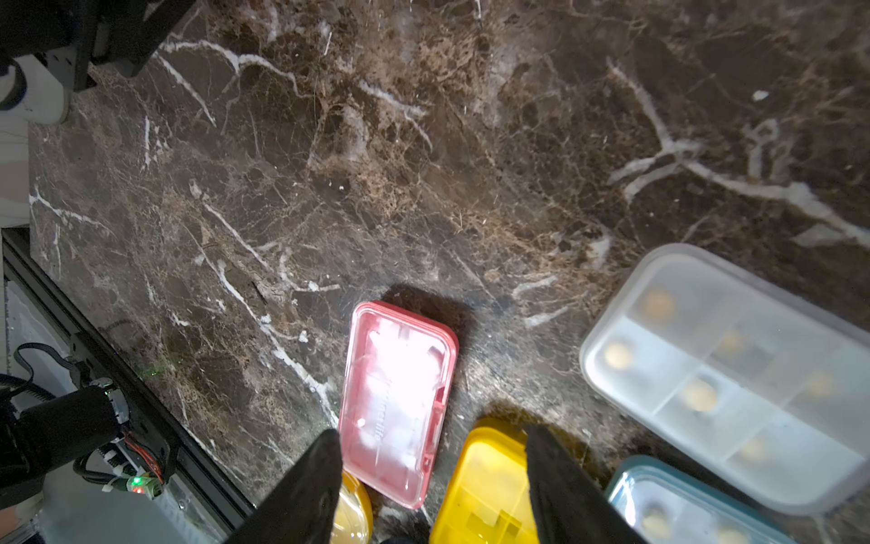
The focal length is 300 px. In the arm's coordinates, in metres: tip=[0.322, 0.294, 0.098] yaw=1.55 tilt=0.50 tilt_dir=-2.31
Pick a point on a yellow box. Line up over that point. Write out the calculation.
Yellow box: at (485, 514)
Going straight down, the gripper lands at: (493, 344)
Offset right in the picture ≈ 0.002 m
Offset up in the picture ≈ -0.085 m
Picture right, in the arm's axes = (cos(yaw), sin(yaw)) = (cos(1.55), sin(1.55)) = (0.021, 1.000)
Picture up, in the arm's axes = (-sin(yaw), cos(yaw)) = (-1.000, 0.021)
Move = offset right · picture right + offset up · picture up = 0.002 · (0.021, 1.000) + (-0.085) · (-1.000, 0.021) = (0.085, 0.000) m
Target = tip + move = (0.322, 0.294) + (0.085, 0.000) = (0.407, 0.294) m
Distance to move = √(0.085² + 0.000²) = 0.085 m
Lined up before the move (within 0.02 m)? 0.085 ≥ 0.02, so no
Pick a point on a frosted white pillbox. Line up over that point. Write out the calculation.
Frosted white pillbox: at (732, 365)
Going straight down, the gripper lands at: (493, 344)
Offset right in the picture ≈ 0.097 m
Offset up in the picture ≈ 0.012 m (measured in the arm's xy plane; from this camera angle, the point appears below the landing spot)
Picture right, in the arm's axes = (cos(yaw), sin(yaw)) = (cos(1.55), sin(1.55)) = (0.021, 1.000)
Picture up, in the arm's axes = (-sin(yaw), cos(yaw)) = (-1.000, 0.021)
Move = offset right · picture right + offset up · picture up = 0.097 · (0.021, 1.000) + 0.012 · (-1.000, 0.021) = (-0.010, 0.097) m
Target = tip + move = (0.322, 0.294) + (-0.010, 0.097) = (0.312, 0.391) m
Distance to move = √((-0.010)² + 0.097²) = 0.098 m
Lined up before the move (within 0.02 m)? 0.098 ≥ 0.02, so no
